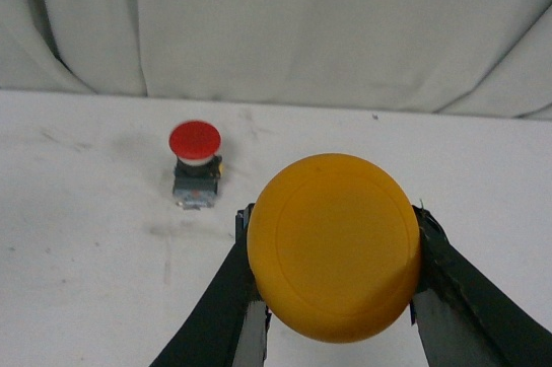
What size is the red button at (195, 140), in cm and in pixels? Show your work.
True size: about 3.8 cm
Endpoints: (169, 140), (220, 140)
Size in pixels = 220 - 169 = 51 px
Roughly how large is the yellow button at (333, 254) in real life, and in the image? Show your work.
True size: about 3.7 cm
Endpoints: (333, 154), (333, 342)
Size in pixels = 342 - 154 = 188 px
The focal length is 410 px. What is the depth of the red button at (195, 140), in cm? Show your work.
Distance from the camera = focal length * true size / size in pixels = 410 * 3.8 / 51 = 30.5 cm
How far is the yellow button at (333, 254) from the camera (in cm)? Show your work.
Distance from the camera = focal length * true size / size in pixels = 410 * 3.7 / 188 = 8.1 cm
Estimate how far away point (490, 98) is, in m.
0.446
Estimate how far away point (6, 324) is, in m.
0.271
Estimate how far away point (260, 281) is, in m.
0.078
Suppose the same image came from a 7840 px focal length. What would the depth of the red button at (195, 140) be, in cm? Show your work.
Distance from the camera = focal length * true size / size in pixels = 7840 * 3.8 / 51 = 584.2 cm
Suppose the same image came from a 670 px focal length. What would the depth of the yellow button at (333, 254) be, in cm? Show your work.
Distance from the camera = focal length * true size / size in pixels = 670 * 3.7 / 188 = 13.2 cm
